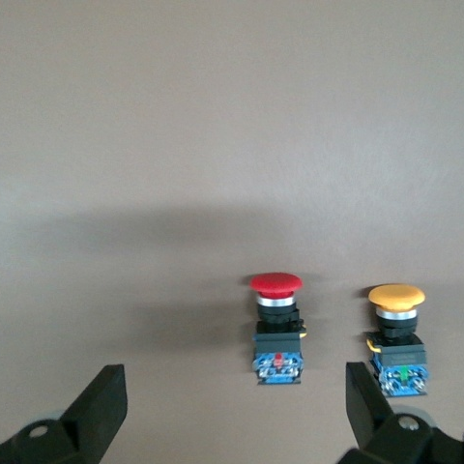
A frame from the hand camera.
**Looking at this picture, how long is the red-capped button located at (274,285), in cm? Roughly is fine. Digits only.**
4

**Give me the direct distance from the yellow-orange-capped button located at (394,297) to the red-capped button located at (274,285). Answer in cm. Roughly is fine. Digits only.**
9

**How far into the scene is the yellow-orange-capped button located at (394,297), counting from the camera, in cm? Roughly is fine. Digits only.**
27

